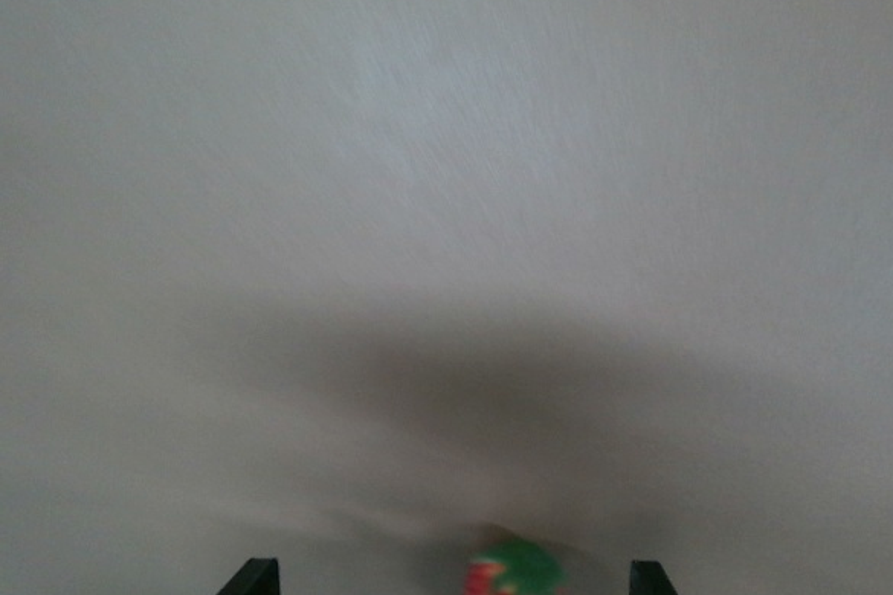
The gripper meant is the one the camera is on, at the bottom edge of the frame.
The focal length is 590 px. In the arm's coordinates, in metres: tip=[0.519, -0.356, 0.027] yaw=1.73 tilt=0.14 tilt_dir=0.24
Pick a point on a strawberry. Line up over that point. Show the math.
Strawberry: pixel (513, 580)
Going straight down, the gripper lands at: (460, 516)
Gap right in the picture ≈ 0.017 m
Gap up in the picture ≈ -0.012 m
Picture right, in the arm's axes = (cos(yaw), sin(yaw)) = (cos(1.73), sin(1.73)) = (-0.159, 0.987)
Picture up, in the arm's axes = (-sin(yaw), cos(yaw)) = (-0.987, -0.159)
Move = gap right × picture right + gap up × picture up = 0.017 × (-0.159, 0.987) + (-0.012) × (-0.987, -0.159) = (0.009, 0.019) m
New position = tip + move = (0.519, -0.356) + (0.009, 0.019) = (0.528, -0.337) m
Distance to move = √(0.009² + 0.019²) = 0.021 m
Lined up before the move (within 0.02 m)? 0.021 ≥ 0.02, so no
